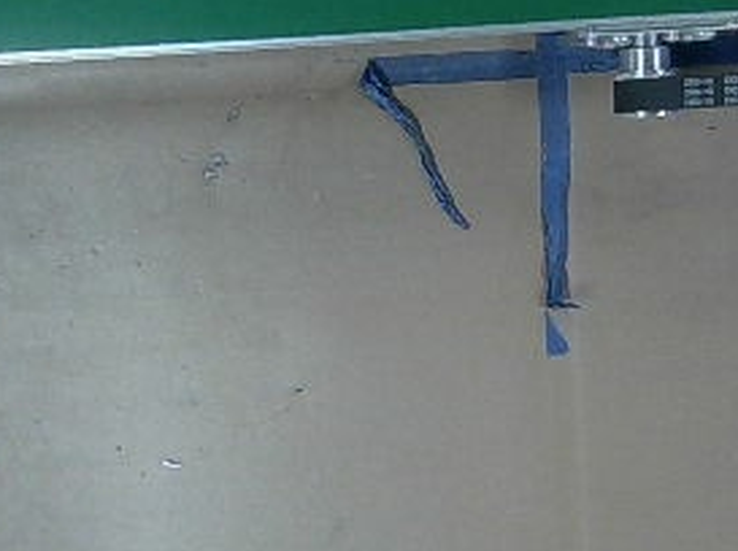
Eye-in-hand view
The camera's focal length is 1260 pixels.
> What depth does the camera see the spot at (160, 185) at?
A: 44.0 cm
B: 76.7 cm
A
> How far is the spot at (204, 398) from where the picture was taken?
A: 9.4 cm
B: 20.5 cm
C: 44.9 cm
C
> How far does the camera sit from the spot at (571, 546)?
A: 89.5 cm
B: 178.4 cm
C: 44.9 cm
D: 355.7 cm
C
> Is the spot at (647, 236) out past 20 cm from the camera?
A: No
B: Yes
B
